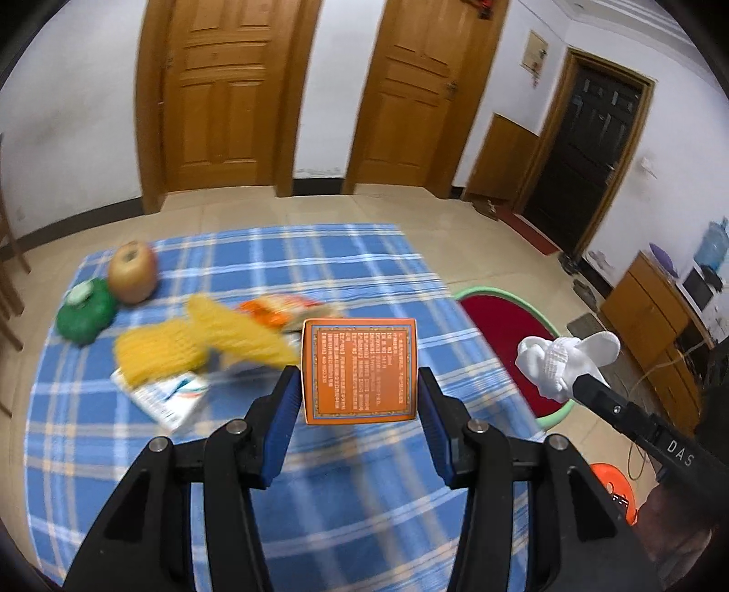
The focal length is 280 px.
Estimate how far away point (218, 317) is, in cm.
15.0
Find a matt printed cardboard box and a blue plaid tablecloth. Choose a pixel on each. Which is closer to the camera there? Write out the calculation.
Matt printed cardboard box: pixel (360, 371), depth ~ 10.7 cm
Blue plaid tablecloth: pixel (319, 501), depth ~ 16.4 cm
Compare the depths: 10.7 < 16.4
Closer to the camera: matt printed cardboard box
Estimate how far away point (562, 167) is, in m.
1.968
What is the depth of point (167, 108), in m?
1.103
